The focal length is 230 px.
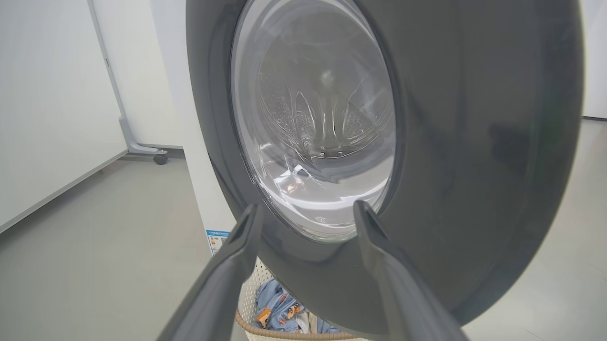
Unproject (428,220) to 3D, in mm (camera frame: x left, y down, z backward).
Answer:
(-84, 33, -152)

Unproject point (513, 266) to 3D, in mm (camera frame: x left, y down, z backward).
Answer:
(-115, 53, -119)

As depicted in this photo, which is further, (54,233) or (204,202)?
(54,233)

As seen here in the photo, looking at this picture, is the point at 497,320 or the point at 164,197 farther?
the point at 164,197

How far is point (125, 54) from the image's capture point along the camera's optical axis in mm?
928

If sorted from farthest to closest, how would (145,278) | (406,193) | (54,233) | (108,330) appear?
(54,233), (145,278), (108,330), (406,193)

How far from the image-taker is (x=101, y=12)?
0.86 meters

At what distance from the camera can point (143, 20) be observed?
0.86m

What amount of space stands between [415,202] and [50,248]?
99.9cm

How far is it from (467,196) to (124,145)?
4.429 feet

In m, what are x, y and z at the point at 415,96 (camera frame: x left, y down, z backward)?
(-0.066, -0.043, -0.137)

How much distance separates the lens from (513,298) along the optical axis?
1.874ft

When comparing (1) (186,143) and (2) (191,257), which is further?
(2) (191,257)

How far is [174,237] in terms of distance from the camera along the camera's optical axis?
2.368 ft

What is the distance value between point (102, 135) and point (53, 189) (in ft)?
0.94

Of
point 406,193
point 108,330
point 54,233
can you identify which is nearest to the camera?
point 406,193

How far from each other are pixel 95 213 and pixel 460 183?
1.08 metres

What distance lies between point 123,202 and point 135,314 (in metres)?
0.51

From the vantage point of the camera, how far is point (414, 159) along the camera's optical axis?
0.496 feet

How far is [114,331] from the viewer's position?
471 millimetres

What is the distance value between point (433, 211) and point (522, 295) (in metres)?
0.74

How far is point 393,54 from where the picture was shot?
5.38 inches

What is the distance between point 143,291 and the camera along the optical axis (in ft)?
1.83
